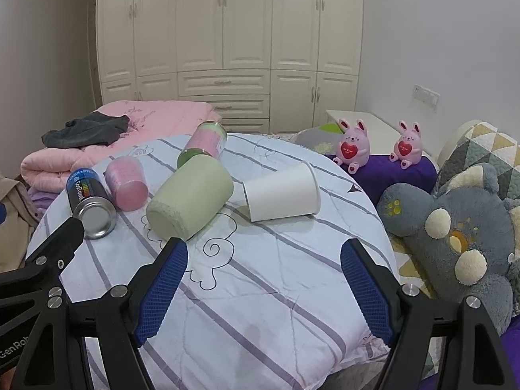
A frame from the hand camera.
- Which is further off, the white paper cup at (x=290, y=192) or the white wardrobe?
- I think the white wardrobe.
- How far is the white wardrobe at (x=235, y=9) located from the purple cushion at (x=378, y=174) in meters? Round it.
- About 1.71 m apart.
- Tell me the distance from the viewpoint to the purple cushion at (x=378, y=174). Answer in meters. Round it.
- The depth is 0.75 m.
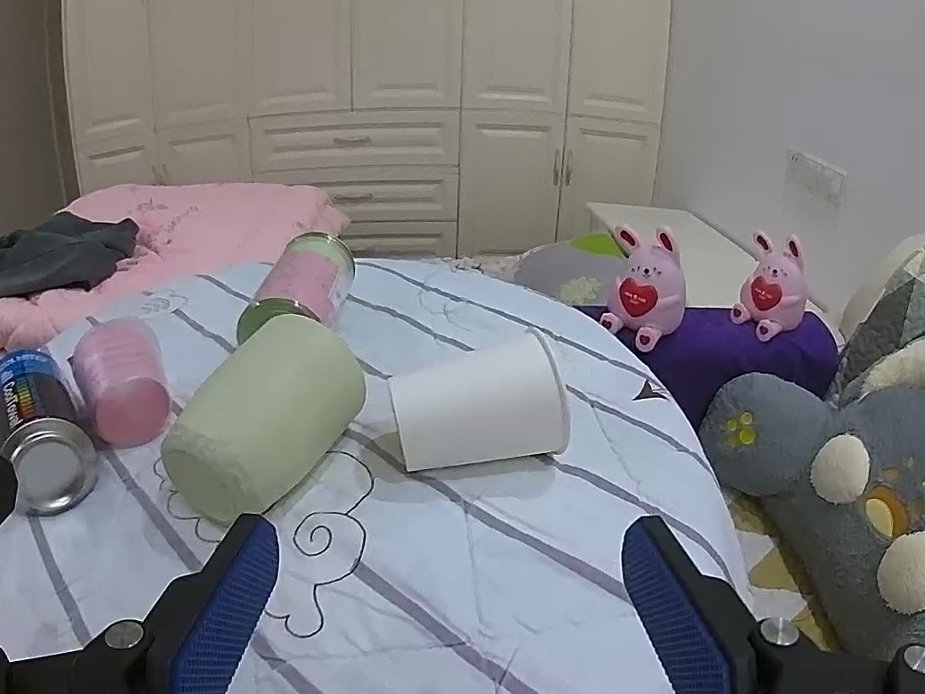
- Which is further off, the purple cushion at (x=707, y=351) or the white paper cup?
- I think the purple cushion.
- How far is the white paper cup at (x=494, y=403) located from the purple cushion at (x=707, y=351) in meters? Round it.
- About 0.58 m apart.
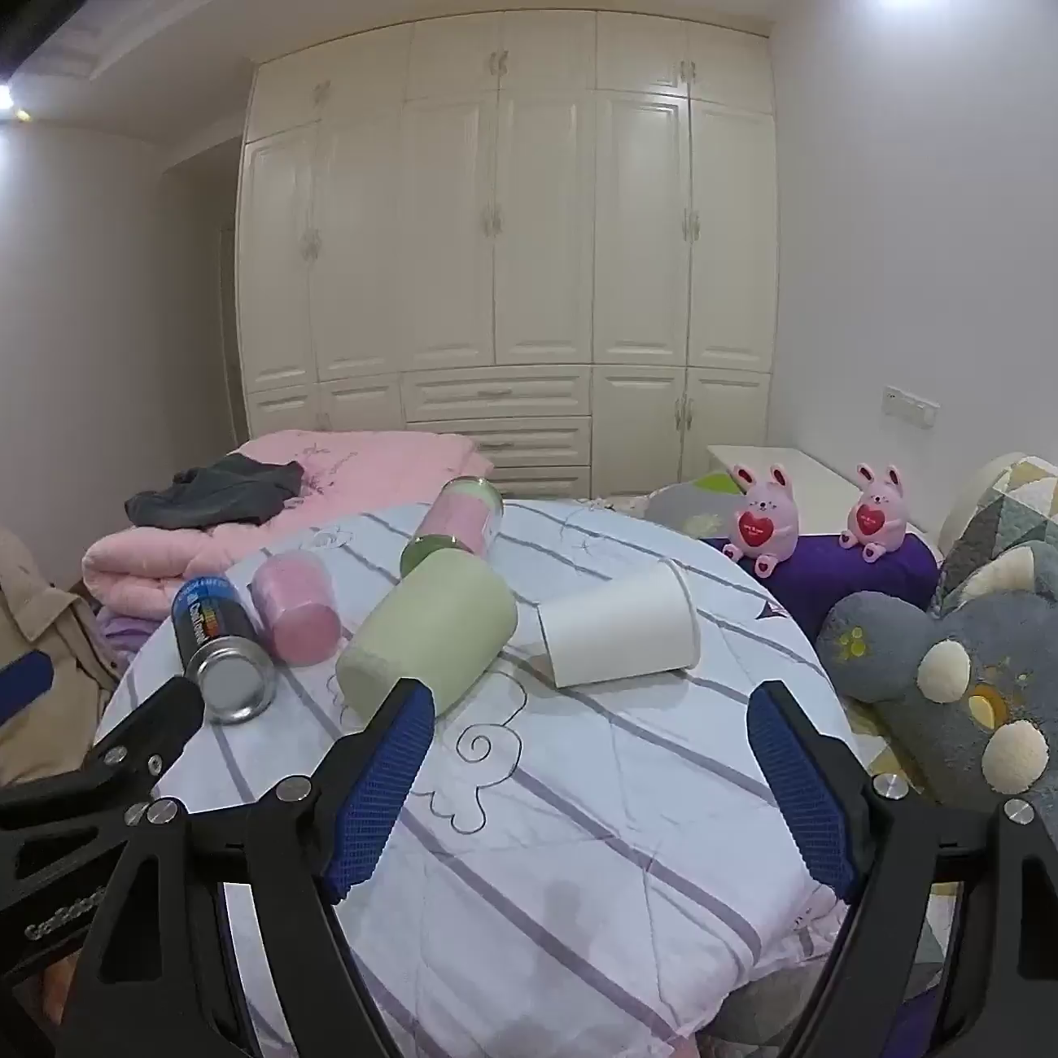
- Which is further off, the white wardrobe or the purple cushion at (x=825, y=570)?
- I think the white wardrobe.
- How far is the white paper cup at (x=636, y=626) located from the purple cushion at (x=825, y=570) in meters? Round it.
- About 0.58 m apart.
